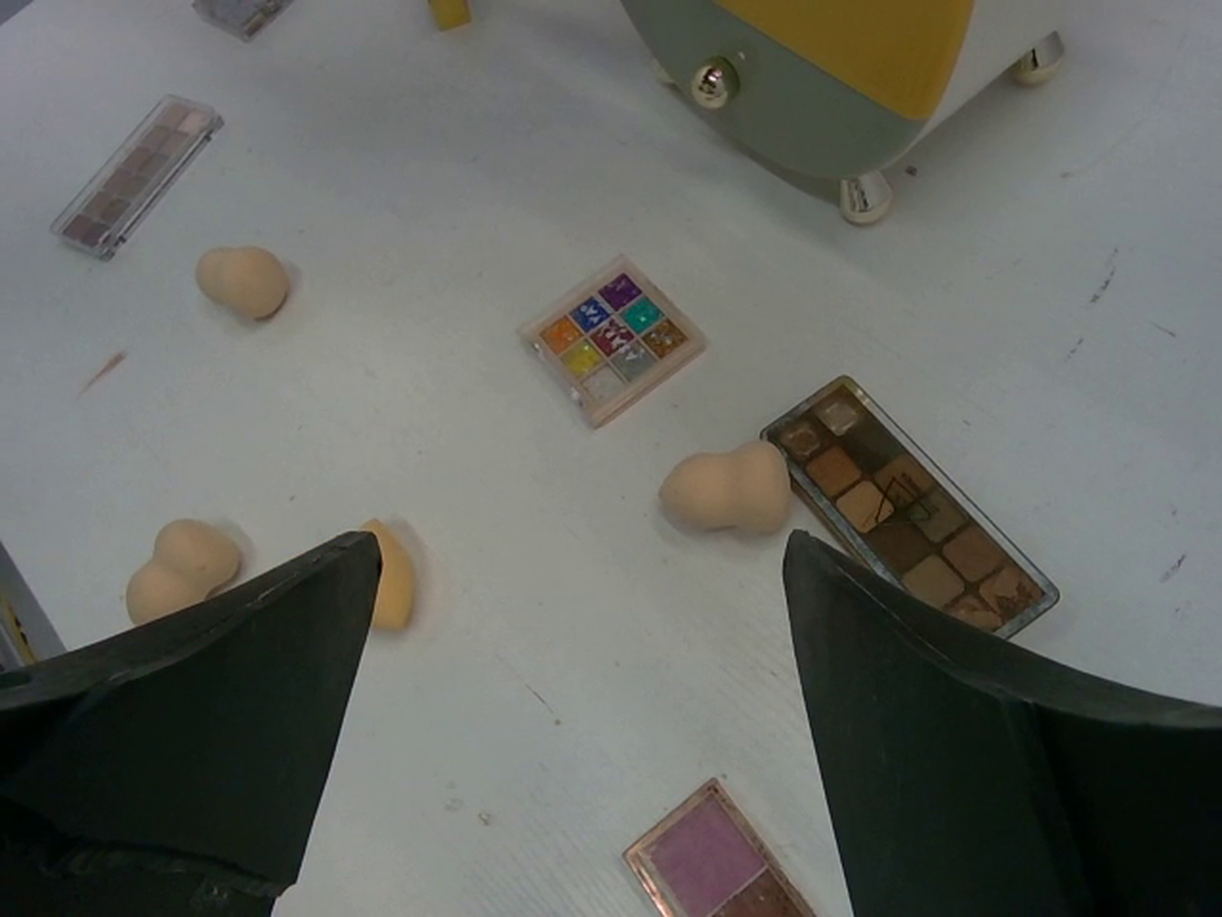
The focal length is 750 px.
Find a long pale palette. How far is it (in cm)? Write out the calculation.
Pixel: (134, 172)
Endpoints: (75, 249), (197, 102)
Size in pixels = √((197 - 75)² + (249 - 102)²) = 191 px
Physical size ≈ 13.6 cm
Depth = focal length · physical size / size in pixels = 750 · 13.6 / 191 = 53.4 cm
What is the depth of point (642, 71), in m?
0.457
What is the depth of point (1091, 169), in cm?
36.9
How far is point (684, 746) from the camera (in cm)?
30.4
